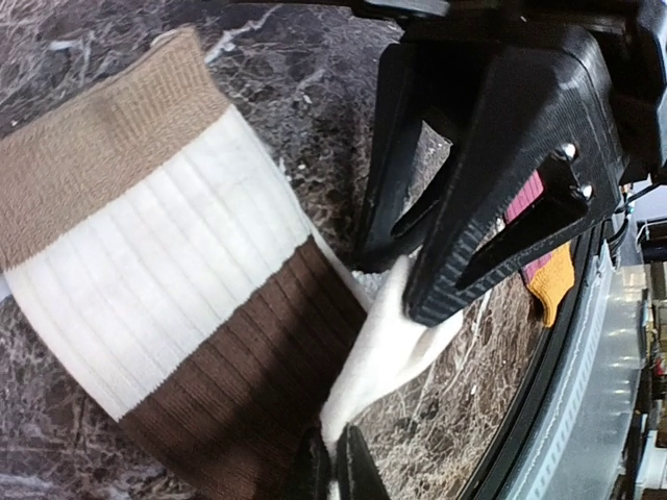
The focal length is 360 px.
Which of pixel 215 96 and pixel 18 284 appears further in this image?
pixel 215 96

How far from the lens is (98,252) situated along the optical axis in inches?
3.10

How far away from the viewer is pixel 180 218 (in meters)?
0.09

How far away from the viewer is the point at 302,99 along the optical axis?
12.6cm

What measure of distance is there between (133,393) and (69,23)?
11.6 centimetres

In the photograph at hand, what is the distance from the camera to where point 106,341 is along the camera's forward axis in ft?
0.25

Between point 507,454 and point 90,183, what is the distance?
0.25 m

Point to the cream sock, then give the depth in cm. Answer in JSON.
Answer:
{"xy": [156, 271], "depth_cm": 8.7}

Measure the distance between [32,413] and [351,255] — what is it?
0.12 m

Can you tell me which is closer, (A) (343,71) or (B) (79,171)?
(B) (79,171)

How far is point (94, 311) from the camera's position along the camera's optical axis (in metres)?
0.08

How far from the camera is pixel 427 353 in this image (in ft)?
0.33

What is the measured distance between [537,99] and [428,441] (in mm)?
142

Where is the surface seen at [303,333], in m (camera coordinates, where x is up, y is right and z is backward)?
(-0.025, -0.006, -0.109)

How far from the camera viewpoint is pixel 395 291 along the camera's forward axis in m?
0.10

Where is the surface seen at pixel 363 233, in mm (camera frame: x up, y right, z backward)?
(6, 13, -120)

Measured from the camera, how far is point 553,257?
219 millimetres

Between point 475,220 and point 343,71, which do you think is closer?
point 475,220
